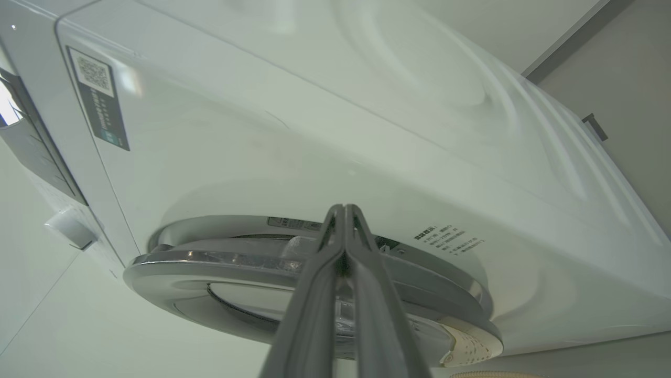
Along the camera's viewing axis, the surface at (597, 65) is 52.1 cm out.
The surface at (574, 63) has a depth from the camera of 52.8 cm.
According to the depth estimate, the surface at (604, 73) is 53.2 cm from the camera.
